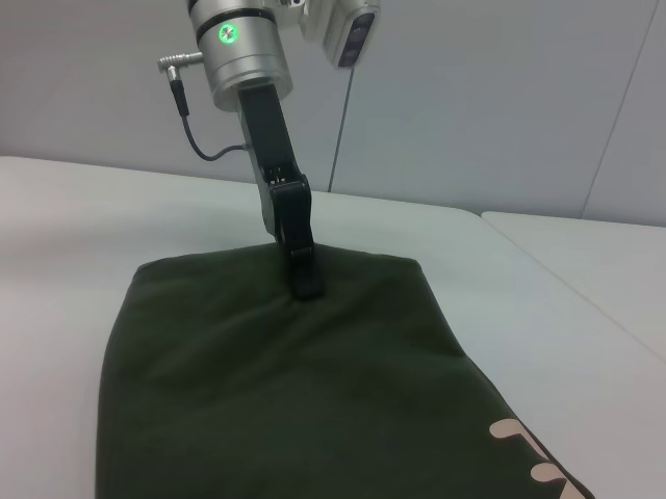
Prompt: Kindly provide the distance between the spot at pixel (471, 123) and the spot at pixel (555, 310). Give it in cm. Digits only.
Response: 33.3

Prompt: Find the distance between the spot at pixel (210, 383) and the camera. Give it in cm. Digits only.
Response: 38.0

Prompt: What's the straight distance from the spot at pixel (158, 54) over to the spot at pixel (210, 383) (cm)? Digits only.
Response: 47.7

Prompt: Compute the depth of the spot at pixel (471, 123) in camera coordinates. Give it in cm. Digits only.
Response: 84.7

